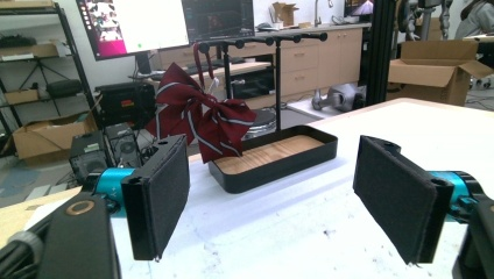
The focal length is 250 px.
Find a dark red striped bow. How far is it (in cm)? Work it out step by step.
Position in the image: (200, 116)
Opposite edges: (156, 95), (241, 139)
Apparent span = sqrt((241 - 156)^2 + (139 - 95)^2) = 96 px
Physical span ≈ 12.0 cm
Depth = focal length * physical span / apparent span = 250 * 12.0 / 96 = 31.2 cm
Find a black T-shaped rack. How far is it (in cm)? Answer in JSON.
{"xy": [274, 40], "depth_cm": 37.8}
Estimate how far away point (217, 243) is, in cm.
26.1
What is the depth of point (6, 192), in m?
1.735
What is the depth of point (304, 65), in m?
3.087
